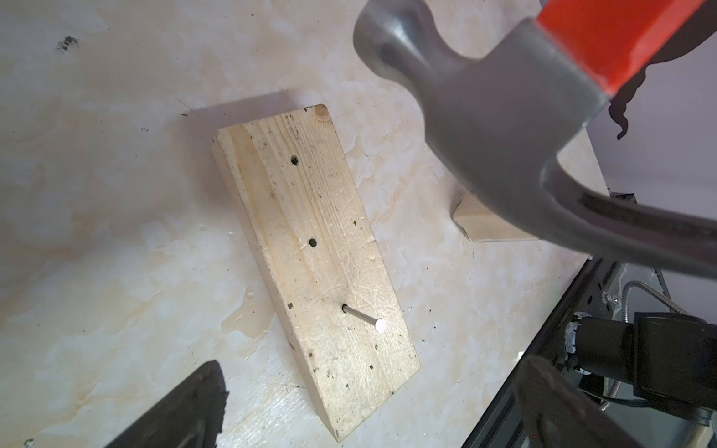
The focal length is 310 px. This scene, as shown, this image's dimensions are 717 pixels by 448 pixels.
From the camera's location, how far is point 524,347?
36.2 cm

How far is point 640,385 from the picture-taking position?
31.0 cm

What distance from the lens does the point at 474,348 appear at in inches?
12.70

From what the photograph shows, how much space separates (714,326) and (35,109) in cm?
54.2

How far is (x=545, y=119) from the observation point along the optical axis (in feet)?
0.221

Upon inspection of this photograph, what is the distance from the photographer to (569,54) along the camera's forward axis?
61 mm

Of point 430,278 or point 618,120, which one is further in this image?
point 618,120

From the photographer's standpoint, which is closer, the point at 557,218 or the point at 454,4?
the point at 557,218

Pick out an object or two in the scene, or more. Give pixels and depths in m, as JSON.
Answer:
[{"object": "nail", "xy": [361, 317], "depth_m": 0.210}]

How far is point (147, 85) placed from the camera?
0.201 m

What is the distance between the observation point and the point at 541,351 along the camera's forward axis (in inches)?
14.50

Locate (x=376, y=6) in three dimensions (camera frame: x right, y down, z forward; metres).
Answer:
(0.005, -0.056, 0.081)

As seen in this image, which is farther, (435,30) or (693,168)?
(693,168)

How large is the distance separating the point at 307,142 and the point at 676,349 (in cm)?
38.8

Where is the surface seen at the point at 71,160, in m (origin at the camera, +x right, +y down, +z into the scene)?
(-0.166, -0.035, 0.181)

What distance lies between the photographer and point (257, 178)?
0.191m

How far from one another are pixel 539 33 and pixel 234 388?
240mm

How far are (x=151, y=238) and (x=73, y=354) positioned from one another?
0.068 m
